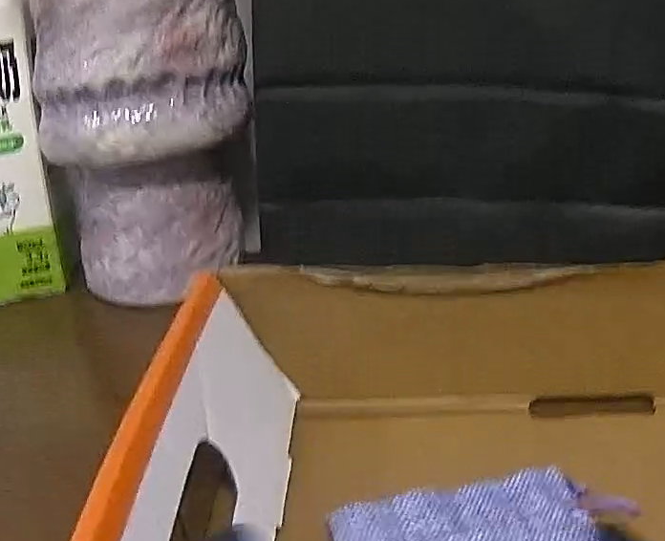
Give the depth of the black paper bag at [490, 8] relative to the camera.
35.2 centimeters.

Pixel [191, 174] — depth?
42.5 centimeters.

Along the viewing direction, how far away is the open cardboard box at [581, 342]?
29.5 centimeters.

Need the closer of pixel [60, 478] and pixel [522, 139] to the camera.
Pixel [60, 478].

Report the point-to-point distance between pixel [138, 199] and the black paper bag at [490, 8].
22.7 centimeters.

Give the range difference of pixel [333, 91] relative to pixel [574, 441].
9.4 centimeters.

Based on this photo, what's the distance between pixel [333, 91] and the open cardboard box at [581, 342]?
18.6 centimeters.

